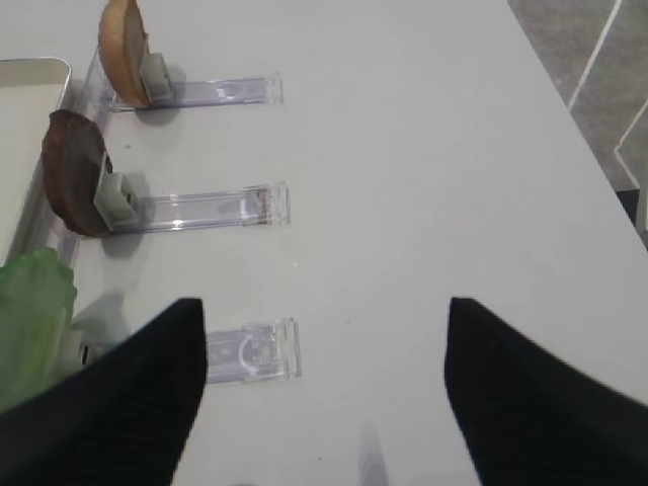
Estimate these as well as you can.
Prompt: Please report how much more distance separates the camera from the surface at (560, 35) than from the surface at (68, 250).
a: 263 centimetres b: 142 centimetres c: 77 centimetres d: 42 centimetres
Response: b: 142 centimetres

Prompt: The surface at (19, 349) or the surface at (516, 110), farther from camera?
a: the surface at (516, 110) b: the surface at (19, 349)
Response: a: the surface at (516, 110)

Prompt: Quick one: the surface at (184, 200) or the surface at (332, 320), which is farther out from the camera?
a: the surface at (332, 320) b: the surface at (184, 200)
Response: b: the surface at (184, 200)

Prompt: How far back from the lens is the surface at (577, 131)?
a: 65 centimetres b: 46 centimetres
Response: b: 46 centimetres

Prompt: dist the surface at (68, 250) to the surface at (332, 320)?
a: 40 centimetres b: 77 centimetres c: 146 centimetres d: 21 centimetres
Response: d: 21 centimetres

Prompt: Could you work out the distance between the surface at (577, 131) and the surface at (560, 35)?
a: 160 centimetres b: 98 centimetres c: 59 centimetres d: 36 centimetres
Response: a: 160 centimetres

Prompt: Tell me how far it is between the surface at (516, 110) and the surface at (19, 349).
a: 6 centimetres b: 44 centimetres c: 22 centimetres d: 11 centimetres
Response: b: 44 centimetres

